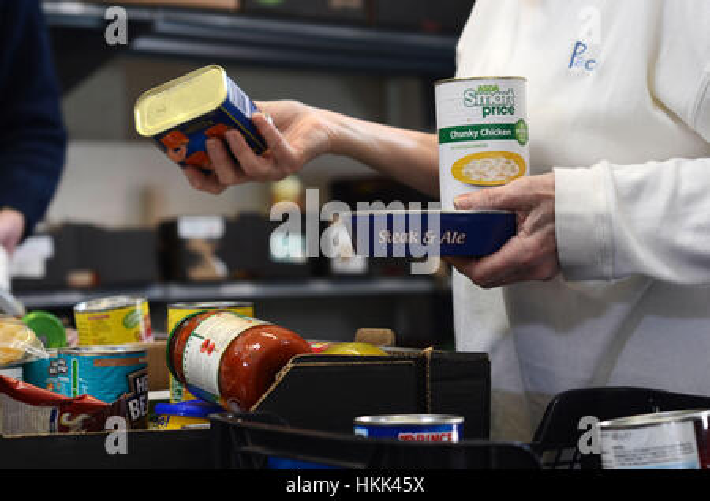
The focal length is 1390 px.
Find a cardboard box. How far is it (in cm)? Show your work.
Pixel: (381, 389)
Edges: (254, 405), (488, 386)
Apparent size = √((488 - 254)² + (405 - 386)²) = 235 px
True size ≈ 18.3 cm
Distance from the camera = focal length · true size / apparent size = 1390 · 18.3 / 235 = 108.2 cm
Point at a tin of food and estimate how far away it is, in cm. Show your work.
Pixel: (429, 232)
Edges: (349, 232), (515, 232)
Apparent size = 515 - 349 = 166 px
True size ≈ 14.7 cm
Distance from the camera = focal length · true size / apparent size = 1390 · 14.7 / 166 = 123.1 cm
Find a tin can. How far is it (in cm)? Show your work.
Pixel: (480, 134)
Edges: (453, 208), (493, 77)
Apparent size = √((493 - 453)² + (208 - 77)²) = 137 px
True size ≈ 12.5 cm
Distance from the camera = focal length · true size / apparent size = 1390 · 12.5 / 137 = 126.8 cm
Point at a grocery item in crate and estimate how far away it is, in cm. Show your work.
Pixel: (229, 356)
Edges: (168, 356), (310, 352)
Apparent size = √((310 - 168)² + (356 - 352)²) = 142 px
True size ≈ 11.3 cm
Distance from the camera = focal length · true size / apparent size = 1390 · 11.3 / 142 = 110.6 cm
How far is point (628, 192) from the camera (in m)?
1.24
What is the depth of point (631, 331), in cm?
139.7
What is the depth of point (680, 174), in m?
1.25
